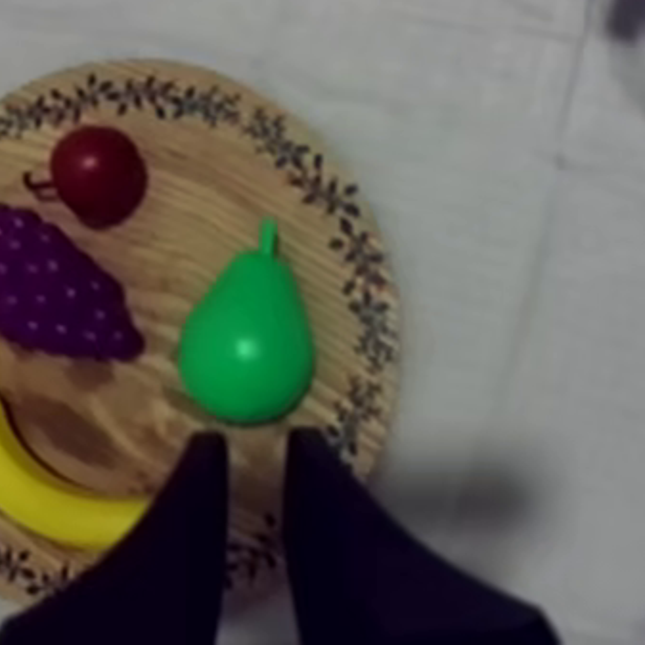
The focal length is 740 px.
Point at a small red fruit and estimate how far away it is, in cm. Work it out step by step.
Position in the image: (96, 163)
Edge pixels: (67, 204), (131, 141)
Apparent size = sqrt((131 - 67)**2 + (204 - 141)**2) = 90 px
True size ~ 4.8 cm
Distance = focal length * true size / apparent size = 740 * 4.8 / 90 = 39.5 cm
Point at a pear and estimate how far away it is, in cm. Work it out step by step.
Position in the image: (244, 356)
Edge pixels: (202, 407), (297, 292)
Apparent size = sqrt((297 - 202)**2 + (407 - 292)**2) = 149 px
True size ~ 7.0 cm
Distance = focal length * true size / apparent size = 740 * 7.0 / 149 = 34.8 cm
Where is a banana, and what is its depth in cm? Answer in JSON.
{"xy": [62, 511], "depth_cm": 36.6}
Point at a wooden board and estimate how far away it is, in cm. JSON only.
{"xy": [106, 416], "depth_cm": 40.7}
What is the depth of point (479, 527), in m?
0.362
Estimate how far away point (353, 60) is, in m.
0.409
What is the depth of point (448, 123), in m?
0.394
